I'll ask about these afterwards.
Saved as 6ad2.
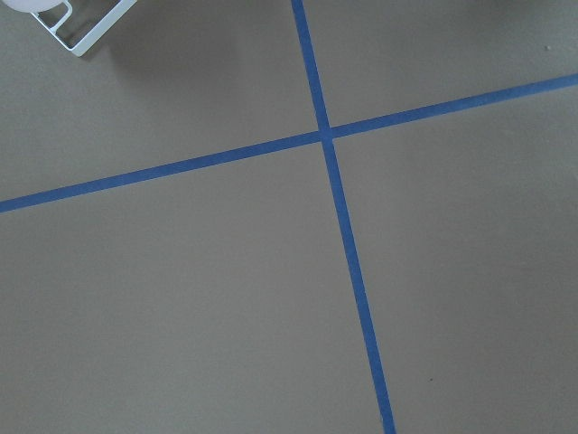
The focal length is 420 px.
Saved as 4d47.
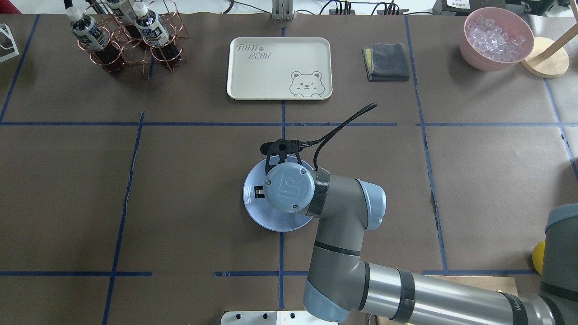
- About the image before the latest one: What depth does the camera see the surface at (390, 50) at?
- roughly 37.5 cm
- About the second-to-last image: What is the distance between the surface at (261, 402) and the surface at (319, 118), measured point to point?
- roughly 25.8 cm
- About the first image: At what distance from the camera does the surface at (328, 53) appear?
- roughly 37.7 cm
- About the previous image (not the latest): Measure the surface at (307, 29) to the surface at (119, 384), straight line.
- roughly 36.2 cm
